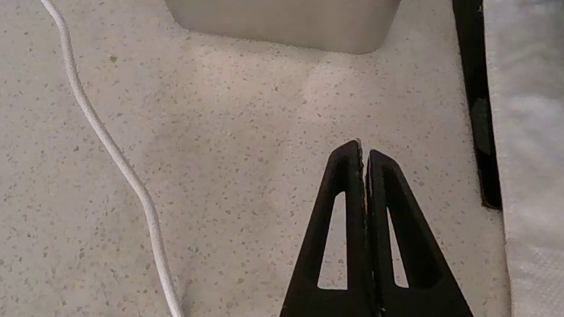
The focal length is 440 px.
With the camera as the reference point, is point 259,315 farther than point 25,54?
No

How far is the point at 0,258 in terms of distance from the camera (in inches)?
11.85

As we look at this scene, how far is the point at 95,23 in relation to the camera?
43.1 cm

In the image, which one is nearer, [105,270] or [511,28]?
[105,270]

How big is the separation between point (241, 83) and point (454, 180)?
19.7 centimetres

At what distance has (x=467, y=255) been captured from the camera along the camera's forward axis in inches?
11.77

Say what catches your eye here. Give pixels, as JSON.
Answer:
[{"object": "white cable", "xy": [114, 151]}]

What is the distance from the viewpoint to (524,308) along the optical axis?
0.274 m

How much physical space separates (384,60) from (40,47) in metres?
0.312

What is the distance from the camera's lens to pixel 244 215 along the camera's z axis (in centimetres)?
31.7

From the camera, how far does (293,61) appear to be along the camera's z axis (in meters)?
0.408

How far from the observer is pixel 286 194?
327mm

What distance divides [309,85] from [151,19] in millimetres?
170

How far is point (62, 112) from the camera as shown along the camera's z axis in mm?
371

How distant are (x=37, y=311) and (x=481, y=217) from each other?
0.308m

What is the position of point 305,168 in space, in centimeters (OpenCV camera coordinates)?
(1.9, 0.8, 34.0)

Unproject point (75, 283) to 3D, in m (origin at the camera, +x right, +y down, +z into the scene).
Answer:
(-0.133, 0.081, 0.290)
